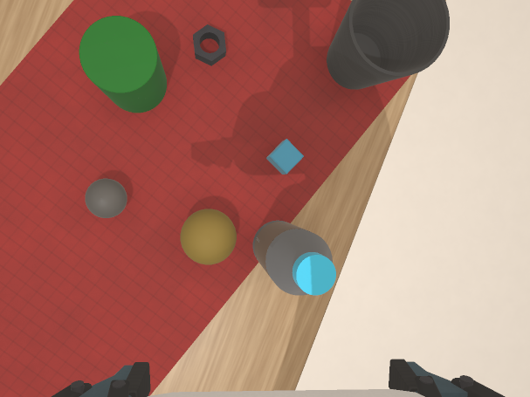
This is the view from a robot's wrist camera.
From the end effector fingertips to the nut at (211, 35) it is 0.354 metres.
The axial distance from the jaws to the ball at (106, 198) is 0.228 metres.
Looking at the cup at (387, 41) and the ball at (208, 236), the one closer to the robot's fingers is the ball.
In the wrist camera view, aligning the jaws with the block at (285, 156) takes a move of 0.032 metres right and 0.080 metres up.
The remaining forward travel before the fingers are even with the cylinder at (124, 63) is 0.194 metres.
